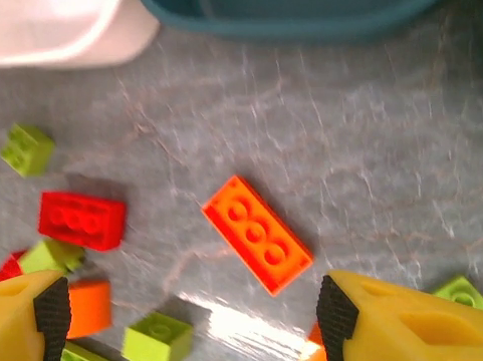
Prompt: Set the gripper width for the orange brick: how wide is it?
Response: Somewhere near 33 mm.

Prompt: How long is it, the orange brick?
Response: I make the orange brick about 65 mm.

